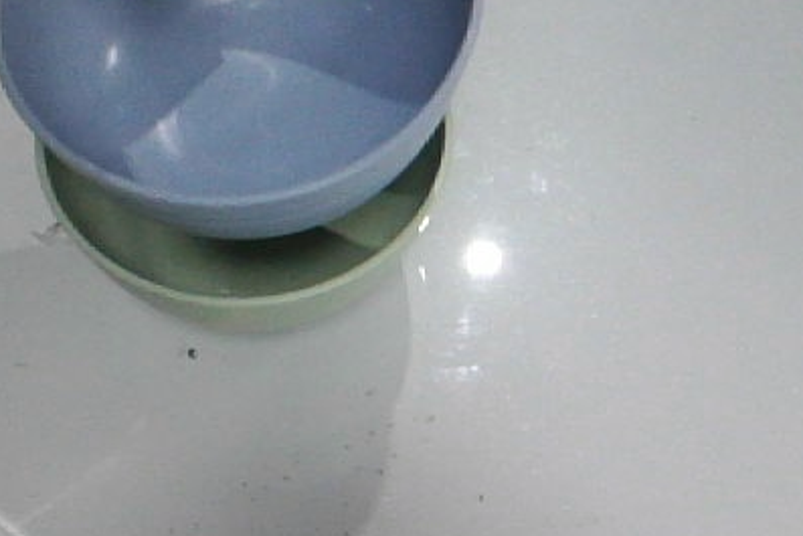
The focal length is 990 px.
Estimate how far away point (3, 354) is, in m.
0.355
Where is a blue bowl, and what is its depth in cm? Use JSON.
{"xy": [241, 87], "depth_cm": 36.9}
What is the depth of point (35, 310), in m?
0.362
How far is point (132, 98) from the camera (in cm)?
35.2
